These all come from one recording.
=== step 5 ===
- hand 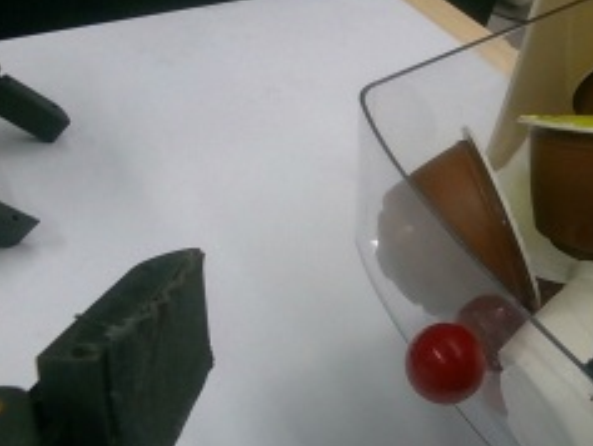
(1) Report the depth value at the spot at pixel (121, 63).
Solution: approximately 410 millimeters
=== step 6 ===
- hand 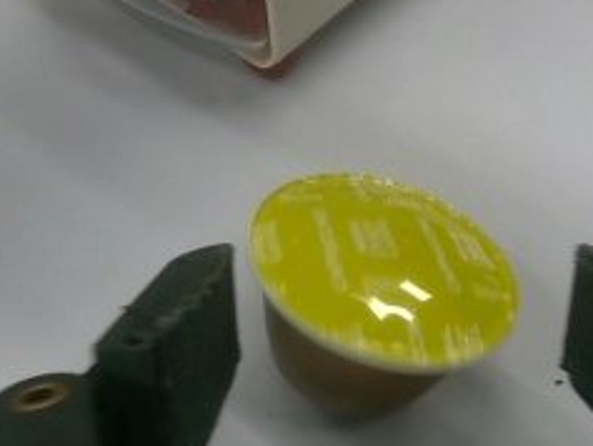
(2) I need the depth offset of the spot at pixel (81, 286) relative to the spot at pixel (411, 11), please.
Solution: approximately -56 millimeters
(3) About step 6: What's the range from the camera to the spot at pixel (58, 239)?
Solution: approximately 156 millimeters
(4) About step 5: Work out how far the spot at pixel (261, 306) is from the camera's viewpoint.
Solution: approximately 273 millimeters
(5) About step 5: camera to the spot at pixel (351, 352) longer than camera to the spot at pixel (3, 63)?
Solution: no
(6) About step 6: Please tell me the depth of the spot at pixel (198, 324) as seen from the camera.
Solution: approximately 77 millimeters
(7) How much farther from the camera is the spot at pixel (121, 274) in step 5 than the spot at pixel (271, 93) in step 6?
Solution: 100 millimeters
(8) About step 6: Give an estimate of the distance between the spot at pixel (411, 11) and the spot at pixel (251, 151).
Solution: approximately 88 millimeters
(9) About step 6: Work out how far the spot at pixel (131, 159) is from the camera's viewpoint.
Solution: approximately 170 millimeters
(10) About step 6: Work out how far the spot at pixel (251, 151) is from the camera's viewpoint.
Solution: approximately 169 millimeters
